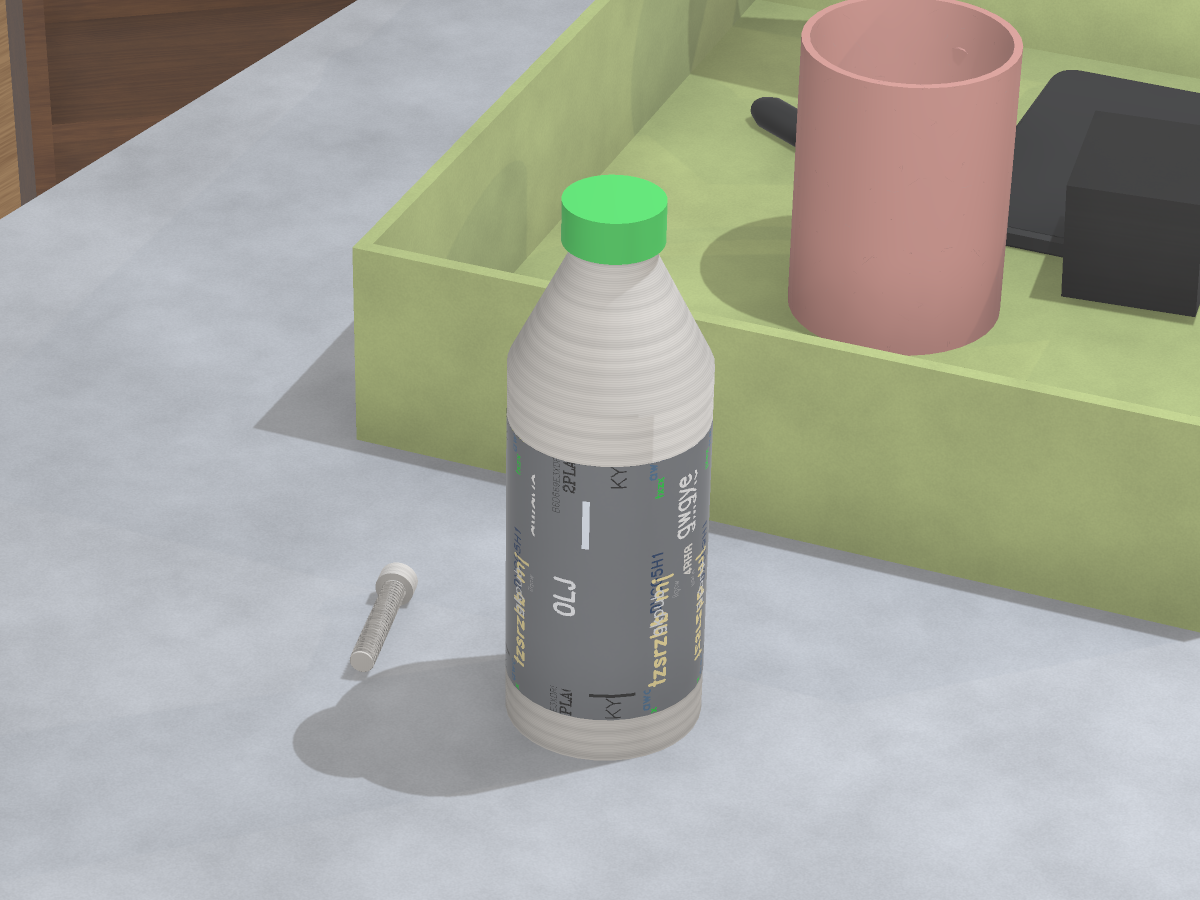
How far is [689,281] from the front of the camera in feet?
4.30

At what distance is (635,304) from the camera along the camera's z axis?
99.6 centimetres

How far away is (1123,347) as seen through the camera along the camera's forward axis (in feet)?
4.18

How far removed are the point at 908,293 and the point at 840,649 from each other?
18.6cm

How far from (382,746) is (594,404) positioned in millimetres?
138

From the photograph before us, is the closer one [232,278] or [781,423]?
[781,423]

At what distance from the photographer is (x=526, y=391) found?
39.67 inches

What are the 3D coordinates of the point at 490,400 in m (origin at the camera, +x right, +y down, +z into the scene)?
(-0.037, -0.017, 1.186)

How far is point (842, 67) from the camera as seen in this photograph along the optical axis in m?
1.28

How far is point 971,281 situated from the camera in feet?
4.13

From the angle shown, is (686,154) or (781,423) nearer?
(781,423)

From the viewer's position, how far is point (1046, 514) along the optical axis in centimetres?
112.5

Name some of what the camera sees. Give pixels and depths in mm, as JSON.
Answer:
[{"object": "bolt", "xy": [383, 613], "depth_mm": 1108}]

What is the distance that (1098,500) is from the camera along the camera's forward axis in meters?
1.11

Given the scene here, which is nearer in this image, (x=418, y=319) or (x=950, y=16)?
(x=418, y=319)

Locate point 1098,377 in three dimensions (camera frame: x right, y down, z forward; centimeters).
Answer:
(17.7, -2.6, 125.5)

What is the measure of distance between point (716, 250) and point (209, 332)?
19.6 centimetres

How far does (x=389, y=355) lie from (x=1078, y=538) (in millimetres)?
241
